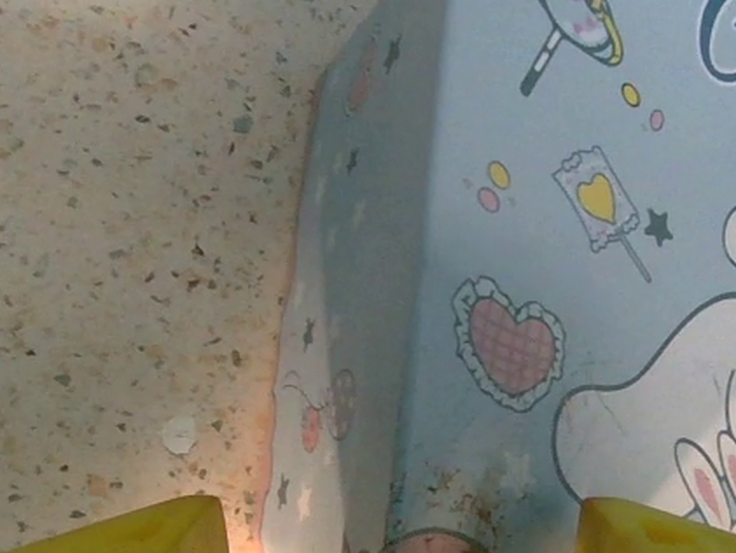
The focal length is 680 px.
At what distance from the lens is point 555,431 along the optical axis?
0.097 metres

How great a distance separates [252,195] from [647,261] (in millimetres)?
90

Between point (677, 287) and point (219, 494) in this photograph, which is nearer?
point (677, 287)

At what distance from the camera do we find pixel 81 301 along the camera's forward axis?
14.1 centimetres

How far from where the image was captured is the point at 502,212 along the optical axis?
0.325ft

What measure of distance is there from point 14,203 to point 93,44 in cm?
3.9

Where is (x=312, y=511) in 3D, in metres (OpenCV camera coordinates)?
(-0.009, 0.040, 0.116)

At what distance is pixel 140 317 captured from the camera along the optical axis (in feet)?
0.477

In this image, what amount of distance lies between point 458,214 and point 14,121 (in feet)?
0.327

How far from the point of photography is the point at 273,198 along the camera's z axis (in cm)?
16.1

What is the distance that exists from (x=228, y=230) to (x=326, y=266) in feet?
0.110

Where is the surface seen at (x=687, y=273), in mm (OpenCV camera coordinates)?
(53, 0, 111)

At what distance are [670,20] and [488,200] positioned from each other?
0.051 metres

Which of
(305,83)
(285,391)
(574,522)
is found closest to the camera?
(574,522)

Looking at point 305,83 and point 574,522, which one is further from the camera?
point 305,83

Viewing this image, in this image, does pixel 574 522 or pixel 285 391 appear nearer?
pixel 574 522

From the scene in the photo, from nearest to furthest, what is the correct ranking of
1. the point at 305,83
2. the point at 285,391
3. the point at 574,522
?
the point at 574,522, the point at 285,391, the point at 305,83

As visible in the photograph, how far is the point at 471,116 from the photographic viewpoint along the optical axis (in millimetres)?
100

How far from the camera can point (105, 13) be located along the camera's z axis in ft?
0.501

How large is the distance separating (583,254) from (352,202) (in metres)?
0.043

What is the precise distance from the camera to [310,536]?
4.51 inches

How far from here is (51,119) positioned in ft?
0.475

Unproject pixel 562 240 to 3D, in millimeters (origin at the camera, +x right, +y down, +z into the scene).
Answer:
(29, -5, 103)
